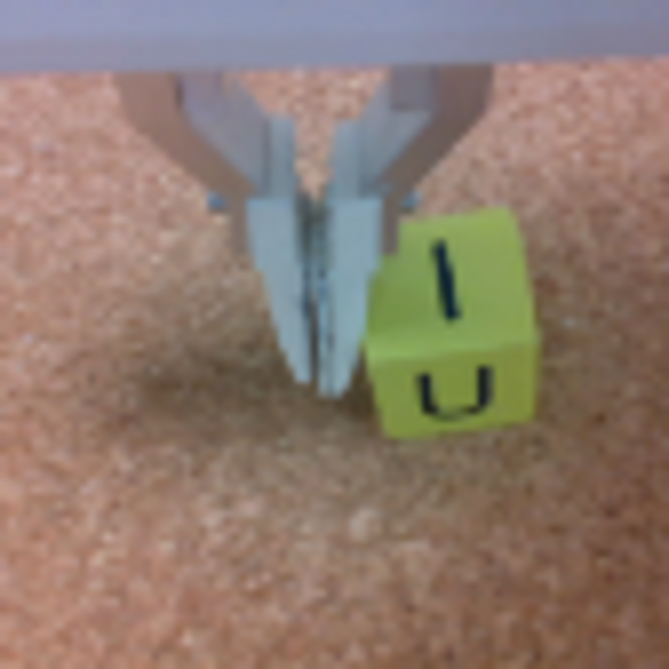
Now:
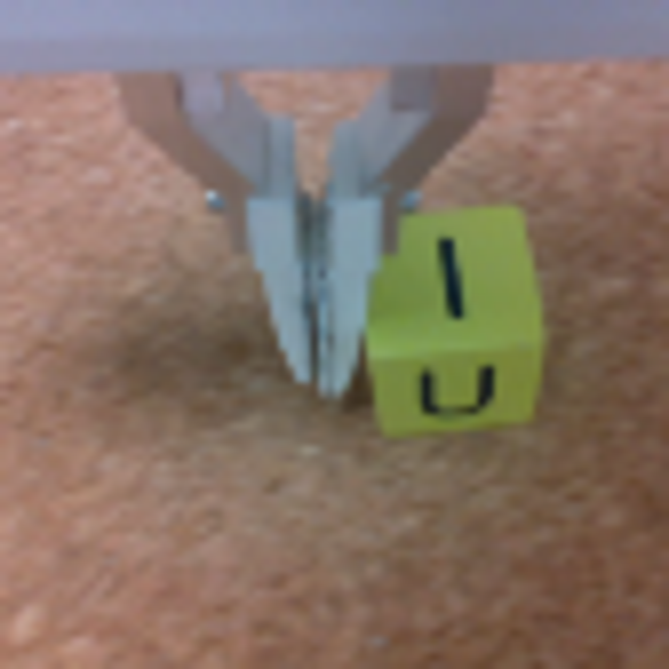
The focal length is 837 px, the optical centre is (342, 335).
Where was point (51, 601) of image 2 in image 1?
[381, 508]
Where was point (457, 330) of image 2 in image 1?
moved
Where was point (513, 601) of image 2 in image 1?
out of view
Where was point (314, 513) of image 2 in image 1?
[640, 452]
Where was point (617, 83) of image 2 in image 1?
out of view
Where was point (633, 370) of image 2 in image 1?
out of view
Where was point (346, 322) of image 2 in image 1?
moved
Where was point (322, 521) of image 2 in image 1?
[649, 461]
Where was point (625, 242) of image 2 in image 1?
out of view
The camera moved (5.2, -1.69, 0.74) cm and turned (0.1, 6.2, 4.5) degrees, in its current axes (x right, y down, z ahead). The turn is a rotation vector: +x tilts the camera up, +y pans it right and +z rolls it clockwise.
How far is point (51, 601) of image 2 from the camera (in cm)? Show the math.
In image 1: (381, 508)
Lens distortion: small
Corrected for the turn = (381, 508) rotated by (-0.1, -6.2, -4.5) degrees = (304, 509)
Disparity in x = 304 - 51 = 253 px
Pixels from centre = 304 - 342 = -38 px
Depth = (focal length * move right - pixels from centre * move ahead) / disparity = (837 * 5.2 - (-38) * 0.74) / 253 = (4352.4 - (-28.12)) / 253 = 4380.52 / 253 = 17.3 cm
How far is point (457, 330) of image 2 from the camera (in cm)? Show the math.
In image 1: it moved, so can't triangulate
Estimated depth ≈ 17.2 cm
